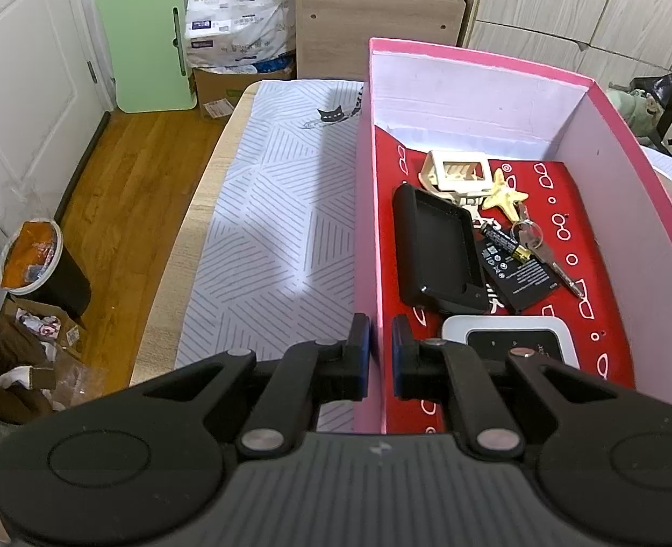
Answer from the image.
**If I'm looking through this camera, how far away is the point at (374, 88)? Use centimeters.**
It's roughly 30.1cm from the lens.

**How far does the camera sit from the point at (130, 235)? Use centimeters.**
Depth: 117.4cm.

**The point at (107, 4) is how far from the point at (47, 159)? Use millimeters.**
Around 616mm, point to point.

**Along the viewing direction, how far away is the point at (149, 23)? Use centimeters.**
I'd estimate 116.2cm.

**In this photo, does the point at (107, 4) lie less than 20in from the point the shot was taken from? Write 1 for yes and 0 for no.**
0

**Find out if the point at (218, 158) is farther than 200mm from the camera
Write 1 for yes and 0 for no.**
1

